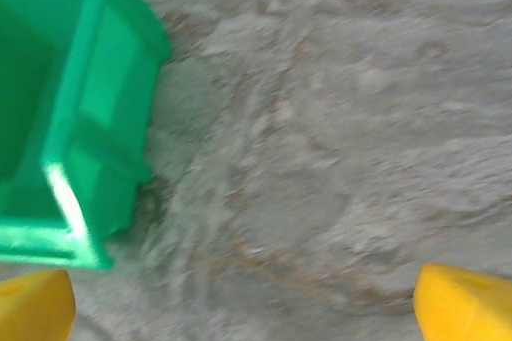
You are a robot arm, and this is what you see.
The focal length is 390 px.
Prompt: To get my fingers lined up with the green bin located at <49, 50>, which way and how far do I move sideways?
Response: Should be 0.152 m left.

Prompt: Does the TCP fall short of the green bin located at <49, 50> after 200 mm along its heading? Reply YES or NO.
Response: YES

